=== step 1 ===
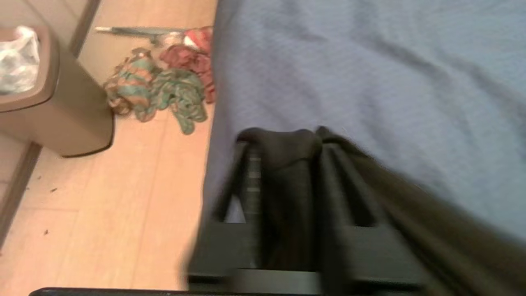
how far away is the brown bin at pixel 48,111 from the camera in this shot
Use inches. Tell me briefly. 26.3in, roughly.
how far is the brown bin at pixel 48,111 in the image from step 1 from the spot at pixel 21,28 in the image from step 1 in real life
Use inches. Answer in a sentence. It's about 9.1in.
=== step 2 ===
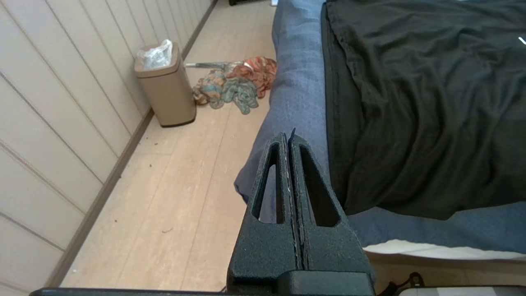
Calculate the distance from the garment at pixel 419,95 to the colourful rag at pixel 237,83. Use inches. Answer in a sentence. It comes to 45.8in.
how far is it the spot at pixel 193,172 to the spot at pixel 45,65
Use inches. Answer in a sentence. My estimate is 23.7in.
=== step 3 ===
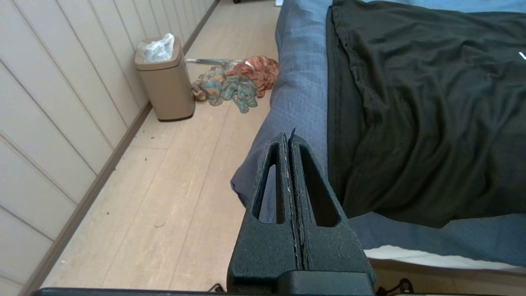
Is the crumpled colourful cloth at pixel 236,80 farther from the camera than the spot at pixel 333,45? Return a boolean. True
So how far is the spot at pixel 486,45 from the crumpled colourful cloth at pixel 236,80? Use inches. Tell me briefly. Just about 45.0in.
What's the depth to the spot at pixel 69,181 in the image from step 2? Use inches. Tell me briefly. 37.8in or so.
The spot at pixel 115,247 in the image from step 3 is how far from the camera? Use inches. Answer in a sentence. I'd estimate 36.5in.
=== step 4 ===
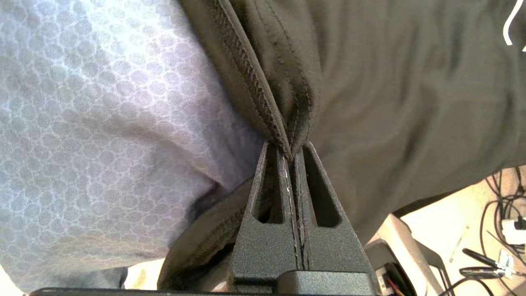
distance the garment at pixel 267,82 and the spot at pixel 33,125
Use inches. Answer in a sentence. The distance is about 4.5in.
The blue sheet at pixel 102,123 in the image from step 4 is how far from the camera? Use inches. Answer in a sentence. It's 5.0in away.
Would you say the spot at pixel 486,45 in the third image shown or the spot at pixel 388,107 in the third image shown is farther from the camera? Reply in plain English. The spot at pixel 486,45 in the third image shown, I'd say.
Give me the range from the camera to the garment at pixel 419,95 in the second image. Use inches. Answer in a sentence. Its depth is about 14.2in.
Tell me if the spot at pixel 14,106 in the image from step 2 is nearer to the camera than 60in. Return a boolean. True
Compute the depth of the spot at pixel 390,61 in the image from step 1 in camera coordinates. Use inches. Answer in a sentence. It's 9.7in away.
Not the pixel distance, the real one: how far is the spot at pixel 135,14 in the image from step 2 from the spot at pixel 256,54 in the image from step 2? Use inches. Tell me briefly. Roughly 26.9in.
